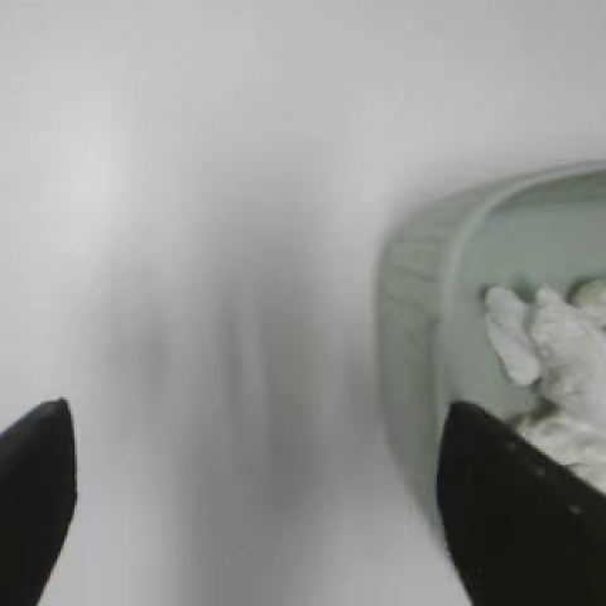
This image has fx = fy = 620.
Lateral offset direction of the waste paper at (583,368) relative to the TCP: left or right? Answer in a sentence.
With the gripper as reference, the waste paper at (583,368) sits to the right.
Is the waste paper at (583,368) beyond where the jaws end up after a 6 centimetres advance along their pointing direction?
Yep
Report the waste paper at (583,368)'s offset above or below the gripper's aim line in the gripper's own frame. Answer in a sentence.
The TCP, moving up or down in the gripper's own frame to center on the waste paper at (583,368), needs to go 5.1 centimetres down.
